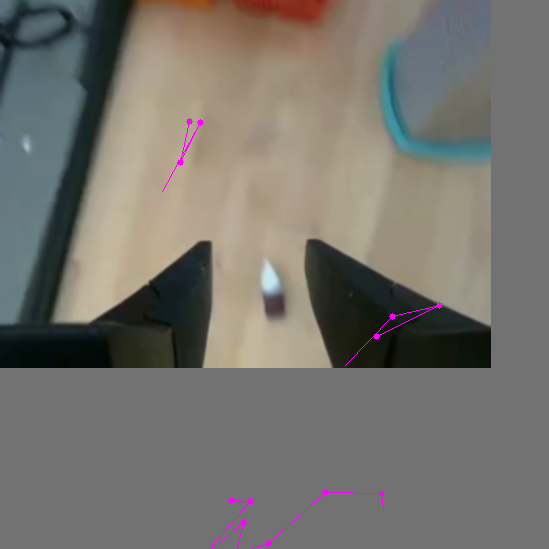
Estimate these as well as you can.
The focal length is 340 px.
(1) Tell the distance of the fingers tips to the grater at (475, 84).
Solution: Estimated at 183 mm.
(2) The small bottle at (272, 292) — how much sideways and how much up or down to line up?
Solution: Adjust 32 mm right and 136 mm down.
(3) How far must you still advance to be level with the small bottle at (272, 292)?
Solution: About 164 mm along the axis.
